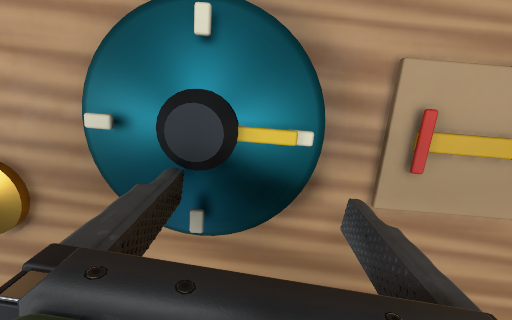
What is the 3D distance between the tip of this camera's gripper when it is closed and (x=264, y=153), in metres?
0.032

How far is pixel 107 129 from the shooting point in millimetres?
178

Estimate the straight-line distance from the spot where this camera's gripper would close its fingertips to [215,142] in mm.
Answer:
52

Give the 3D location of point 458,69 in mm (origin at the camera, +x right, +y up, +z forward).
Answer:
(148, 66, 199)

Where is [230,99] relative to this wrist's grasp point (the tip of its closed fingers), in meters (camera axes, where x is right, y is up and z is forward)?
(-0.022, 0.066, -0.009)

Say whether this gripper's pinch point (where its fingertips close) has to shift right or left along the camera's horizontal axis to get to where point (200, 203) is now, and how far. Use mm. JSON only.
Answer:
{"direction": "left", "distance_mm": 46}

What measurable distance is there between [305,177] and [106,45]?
0.158 meters

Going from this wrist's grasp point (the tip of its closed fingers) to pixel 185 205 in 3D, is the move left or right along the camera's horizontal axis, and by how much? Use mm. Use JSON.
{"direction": "left", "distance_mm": 57}

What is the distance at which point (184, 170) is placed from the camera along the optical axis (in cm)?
18.8

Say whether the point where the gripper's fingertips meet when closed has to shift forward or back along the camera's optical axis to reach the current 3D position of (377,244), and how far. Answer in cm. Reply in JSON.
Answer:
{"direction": "back", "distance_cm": 4.8}

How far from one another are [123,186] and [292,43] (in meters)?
0.153

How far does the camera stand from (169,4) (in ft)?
0.547

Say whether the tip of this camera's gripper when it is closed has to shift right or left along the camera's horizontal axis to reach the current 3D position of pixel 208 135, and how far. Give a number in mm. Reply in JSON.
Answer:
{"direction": "left", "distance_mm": 34}

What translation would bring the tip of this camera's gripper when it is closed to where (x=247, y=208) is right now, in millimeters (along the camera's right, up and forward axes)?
(-12, -8, 15)

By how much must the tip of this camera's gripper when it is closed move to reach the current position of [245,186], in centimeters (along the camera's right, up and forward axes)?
(-1.3, 0.8, 0.9)

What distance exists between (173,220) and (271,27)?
0.150m

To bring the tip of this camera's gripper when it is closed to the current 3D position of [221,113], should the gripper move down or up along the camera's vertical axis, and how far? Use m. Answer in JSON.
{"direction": "up", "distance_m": 0.055}

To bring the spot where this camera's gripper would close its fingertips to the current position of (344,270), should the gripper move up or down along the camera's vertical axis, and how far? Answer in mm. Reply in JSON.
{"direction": "down", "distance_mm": 75}

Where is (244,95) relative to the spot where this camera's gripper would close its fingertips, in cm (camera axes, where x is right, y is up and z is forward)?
(-1.3, 6.9, -0.8)

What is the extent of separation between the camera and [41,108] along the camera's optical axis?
0.719ft
